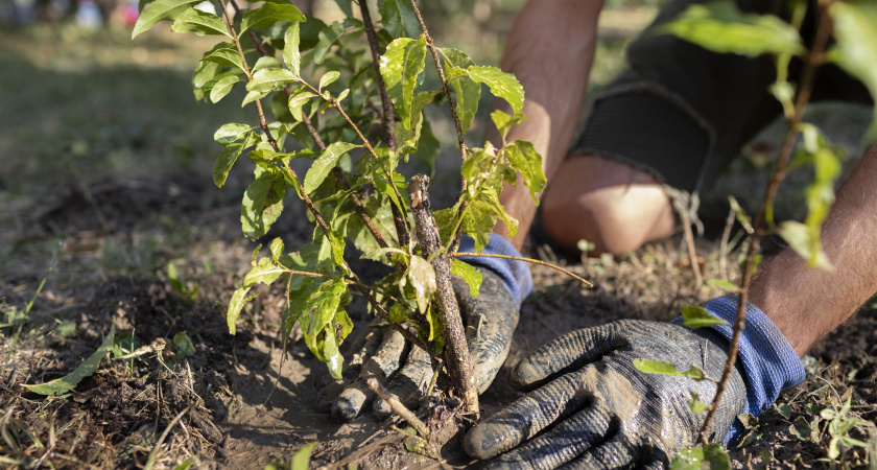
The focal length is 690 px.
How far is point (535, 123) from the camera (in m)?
0.730
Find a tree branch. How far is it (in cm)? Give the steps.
Location: (444, 296)
Opposite edges: (417, 174), (475, 413)
Size in pixels = √((475 - 417)² + (413 - 174)²) = 246 px
Physical size ≈ 17.0 cm
Distance = focal length · physical size / size in pixels = 690 · 17.0 / 246 = 47.7 cm
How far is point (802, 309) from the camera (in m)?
0.535
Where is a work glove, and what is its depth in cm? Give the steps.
Location: (415, 362)
Opposite edges: (333, 413), (529, 275)
Size in pixels = √((529 - 333)² + (413 - 275)²) = 240 px
Physical size ≈ 19.3 cm
Distance = focal length · physical size / size in pixels = 690 · 19.3 / 240 = 55.5 cm
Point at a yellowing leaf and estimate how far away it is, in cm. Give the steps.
Location: (78, 371)
Opposite edges: (40, 394), (115, 333)
Size in pixels = √((115 - 40)² + (394 - 333)²) = 97 px
Physical size ≈ 7.4 cm
Distance = focal length · physical size / size in pixels = 690 · 7.4 / 97 = 52.6 cm
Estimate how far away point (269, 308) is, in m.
0.662
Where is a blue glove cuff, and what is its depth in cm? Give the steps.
Location: (757, 357)
Opposite edges: (735, 295), (772, 403)
Size in pixels = √((772 - 735)² + (403 - 295)²) = 114 px
Physical size ≈ 8.6 cm
Distance = focal length · physical size / size in pixels = 690 · 8.6 / 114 = 52.1 cm
